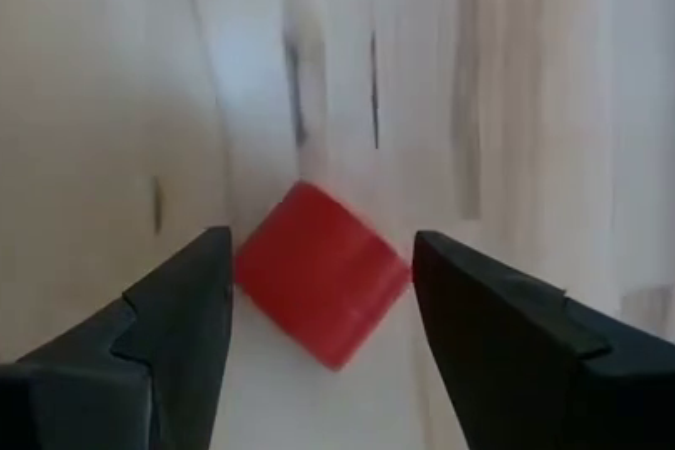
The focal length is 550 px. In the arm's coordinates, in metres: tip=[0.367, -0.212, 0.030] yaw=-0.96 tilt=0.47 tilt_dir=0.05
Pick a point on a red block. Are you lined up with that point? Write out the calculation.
Red block: pixel (318, 271)
Going straight down, the gripper lands at: (309, 242)
Gap right in the picture ≈ 0.002 m
Gap up in the picture ≈ -0.006 m
Picture right, in the arm's axes = (cos(yaw), sin(yaw)) = (cos(-0.96), sin(-0.96)) = (0.574, -0.819)
Picture up, in the arm's axes = (-sin(yaw), cos(yaw)) = (0.819, 0.574)
Move = gap right × picture right + gap up × picture up = 0.002 × (0.574, -0.819) + (-0.006) × (0.819, 0.574) = (-0.004, -0.005) m
New position = tip + move = (0.367, -0.212) + (-0.004, -0.005) = (0.363, -0.217) m
Length of the move = √((-0.004)² + (-0.005)²) = 0.006 m
Lined up (within 0.02 m)? 0.006 < 0.02, so yes
